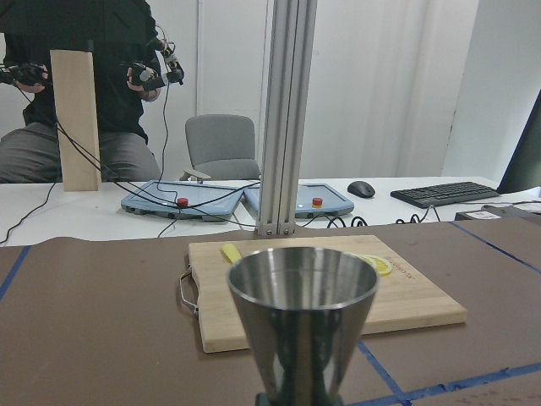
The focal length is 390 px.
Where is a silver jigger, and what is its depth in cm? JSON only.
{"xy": [303, 298], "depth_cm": 15.3}
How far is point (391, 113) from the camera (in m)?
2.69
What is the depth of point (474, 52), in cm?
217.4
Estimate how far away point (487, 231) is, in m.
0.82
